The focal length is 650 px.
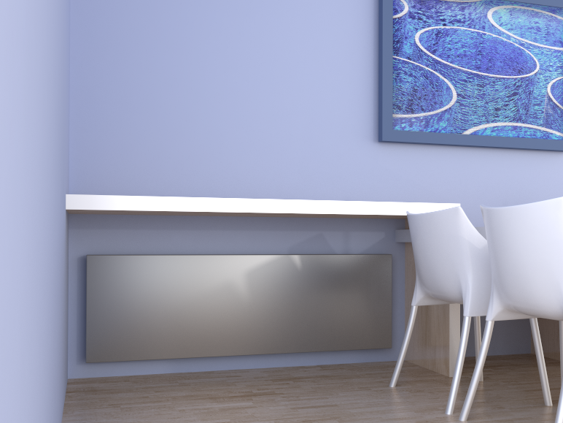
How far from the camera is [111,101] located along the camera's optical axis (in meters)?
3.15

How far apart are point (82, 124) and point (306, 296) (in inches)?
54.6

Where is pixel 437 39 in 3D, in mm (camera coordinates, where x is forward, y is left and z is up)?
(3603, -863, 948)

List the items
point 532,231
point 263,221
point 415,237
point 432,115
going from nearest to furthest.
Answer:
point 532,231 → point 415,237 → point 263,221 → point 432,115

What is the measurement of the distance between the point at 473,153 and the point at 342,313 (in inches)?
48.2

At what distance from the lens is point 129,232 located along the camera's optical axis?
3.15m

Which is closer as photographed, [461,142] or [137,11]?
[137,11]

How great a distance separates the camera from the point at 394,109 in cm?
351

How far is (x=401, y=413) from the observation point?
2427mm

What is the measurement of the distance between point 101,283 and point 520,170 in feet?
8.03

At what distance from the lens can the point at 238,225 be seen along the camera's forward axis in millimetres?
3303

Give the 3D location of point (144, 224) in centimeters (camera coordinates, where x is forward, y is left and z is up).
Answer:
(317, 67, -6)

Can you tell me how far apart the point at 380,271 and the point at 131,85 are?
158 cm

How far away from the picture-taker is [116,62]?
3166 mm

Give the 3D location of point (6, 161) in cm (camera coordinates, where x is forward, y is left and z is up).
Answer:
(71, 30, 5)

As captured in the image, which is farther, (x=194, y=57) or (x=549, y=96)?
(x=549, y=96)

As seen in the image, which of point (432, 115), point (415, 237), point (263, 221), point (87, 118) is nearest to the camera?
point (415, 237)

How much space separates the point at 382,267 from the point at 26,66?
270cm

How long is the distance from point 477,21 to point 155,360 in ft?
8.34

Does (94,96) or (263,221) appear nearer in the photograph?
(94,96)

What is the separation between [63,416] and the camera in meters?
2.39

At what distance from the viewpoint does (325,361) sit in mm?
3406

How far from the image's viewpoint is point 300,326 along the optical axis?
329 cm
